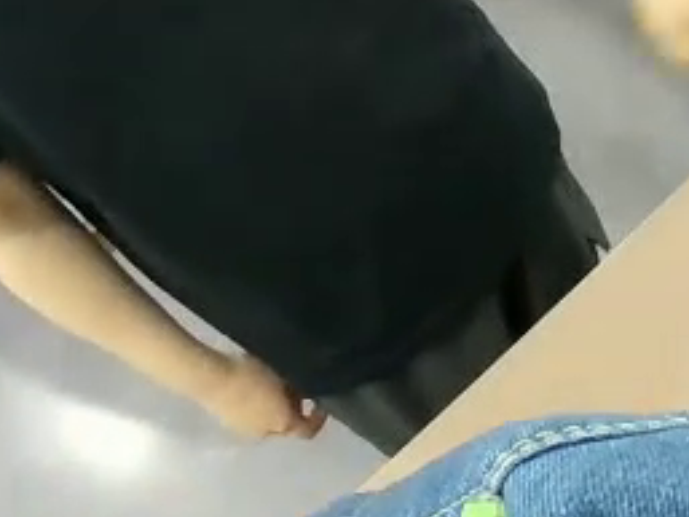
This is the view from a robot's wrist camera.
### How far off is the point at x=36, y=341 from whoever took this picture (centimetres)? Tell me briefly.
Close to 230.5 cm.

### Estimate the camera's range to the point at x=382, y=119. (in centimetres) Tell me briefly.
Roughly 64.7 cm from the viewpoint.

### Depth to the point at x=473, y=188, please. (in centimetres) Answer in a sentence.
It's roughly 72.2 cm from the lens.

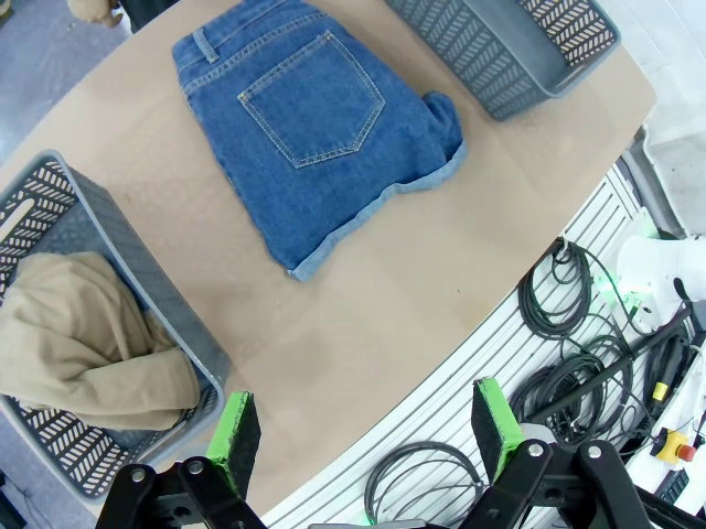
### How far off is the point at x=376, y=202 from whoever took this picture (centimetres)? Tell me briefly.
Close to 45.5 cm.

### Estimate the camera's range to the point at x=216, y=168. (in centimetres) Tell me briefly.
Roughly 43.9 cm from the viewpoint.

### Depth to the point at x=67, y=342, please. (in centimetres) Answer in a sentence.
It's roughly 28.3 cm from the lens.

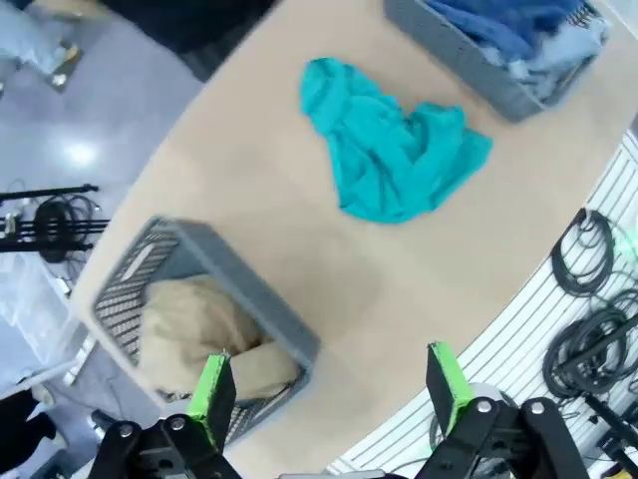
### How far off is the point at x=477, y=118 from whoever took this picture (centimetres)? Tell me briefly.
Close to 49.2 cm.

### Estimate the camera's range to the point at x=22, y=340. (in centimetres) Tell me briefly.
Roughly 180.6 cm from the viewpoint.

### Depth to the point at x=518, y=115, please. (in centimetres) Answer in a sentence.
It's roughly 43.9 cm from the lens.

